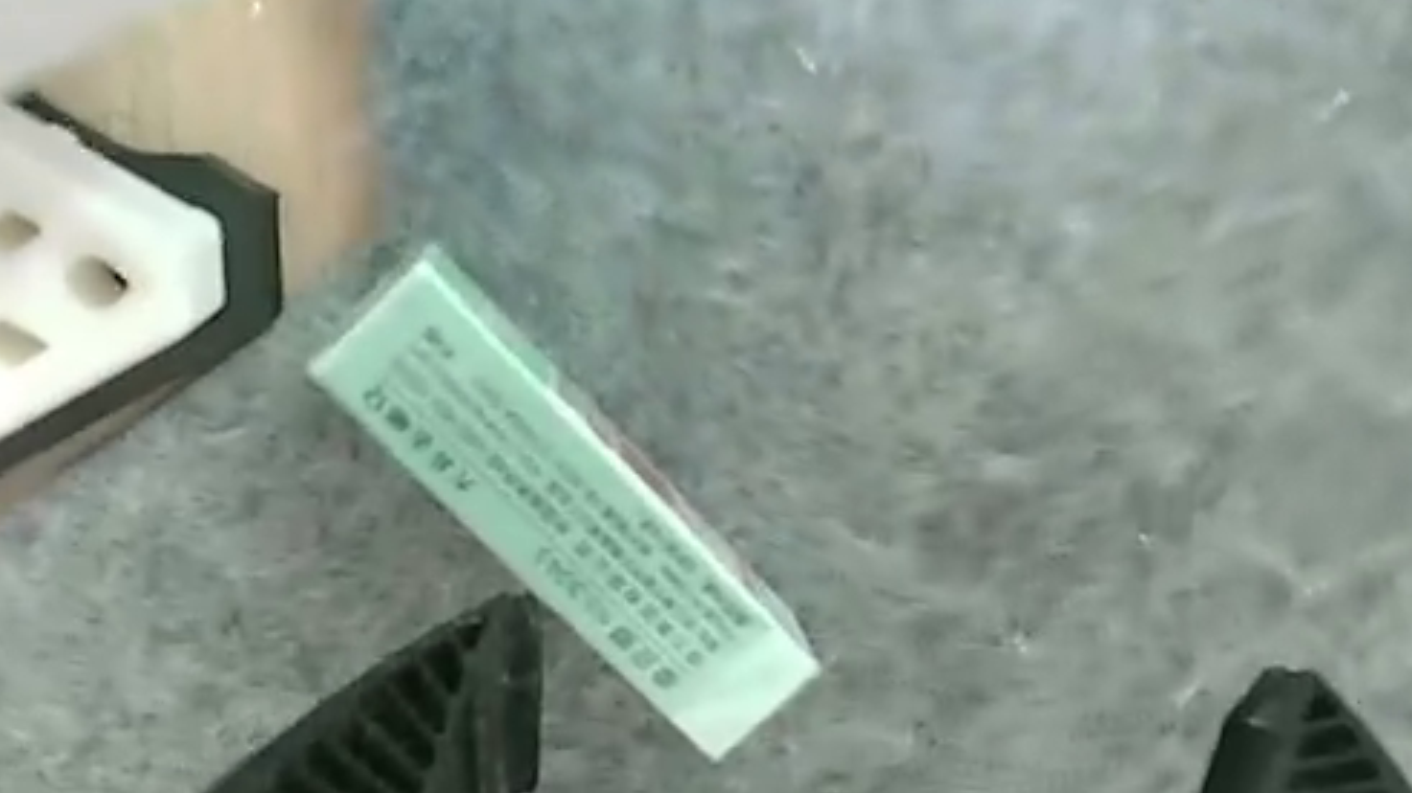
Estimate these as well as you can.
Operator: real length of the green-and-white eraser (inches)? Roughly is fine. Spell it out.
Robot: two inches
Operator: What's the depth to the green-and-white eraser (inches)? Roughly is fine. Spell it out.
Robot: five inches
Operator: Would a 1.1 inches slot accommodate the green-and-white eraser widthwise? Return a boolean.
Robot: true
